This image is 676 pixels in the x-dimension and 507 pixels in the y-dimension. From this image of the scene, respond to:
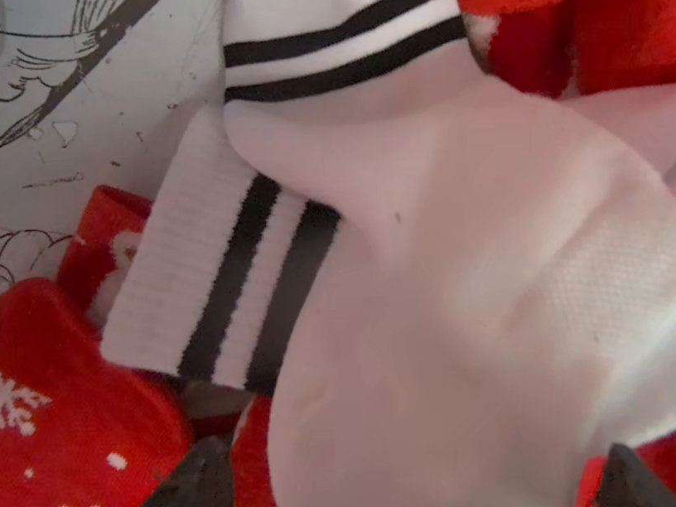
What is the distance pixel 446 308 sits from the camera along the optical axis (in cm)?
9.4

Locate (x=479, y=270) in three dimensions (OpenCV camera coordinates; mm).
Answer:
(24, 2, 92)

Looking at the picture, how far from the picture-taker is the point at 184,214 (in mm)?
157

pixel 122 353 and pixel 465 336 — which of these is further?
pixel 122 353

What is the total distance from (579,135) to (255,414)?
9.3 centimetres

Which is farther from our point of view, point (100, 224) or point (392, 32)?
point (100, 224)

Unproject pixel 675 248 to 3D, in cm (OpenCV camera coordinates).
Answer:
(5.1, -0.1, 7.9)

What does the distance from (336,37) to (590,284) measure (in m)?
0.092

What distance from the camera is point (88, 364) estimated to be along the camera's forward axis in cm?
16.9

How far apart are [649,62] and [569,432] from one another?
0.303 feet

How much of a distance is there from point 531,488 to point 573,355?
0.064 ft

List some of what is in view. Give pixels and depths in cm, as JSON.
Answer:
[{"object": "white black-striped sock", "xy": [422, 274], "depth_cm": 9.7}]

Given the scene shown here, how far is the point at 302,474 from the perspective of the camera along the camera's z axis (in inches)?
4.52

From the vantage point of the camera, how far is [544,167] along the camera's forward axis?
9.2 centimetres

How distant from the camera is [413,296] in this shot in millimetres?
97

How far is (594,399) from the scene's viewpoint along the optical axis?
83 mm

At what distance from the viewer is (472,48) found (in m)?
0.151
